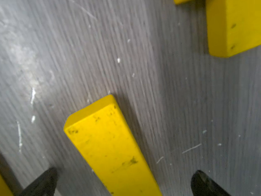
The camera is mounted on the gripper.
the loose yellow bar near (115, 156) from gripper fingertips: 1.2 inches
